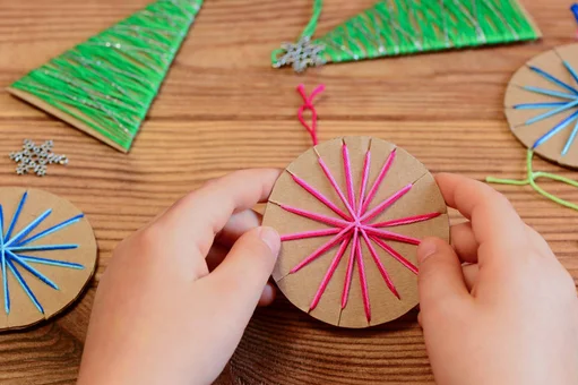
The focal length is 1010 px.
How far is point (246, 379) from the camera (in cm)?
38.8
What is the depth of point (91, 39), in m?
0.474
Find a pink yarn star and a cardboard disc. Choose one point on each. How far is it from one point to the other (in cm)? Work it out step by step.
Pink yarn star: pixel (354, 228), depth: about 39.2 cm
Cardboard disc: pixel (317, 268), depth: about 39.1 cm
Offset across the image: about 2.1 cm
Depth offset = 39.2 - 39.1 = 0.1 cm
Straight-line distance = sqrt(offset across the image^2 + depth offset^2) = sqrt(2.1^2 + 0.1^2) = 2.1 cm
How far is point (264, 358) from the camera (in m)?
0.392
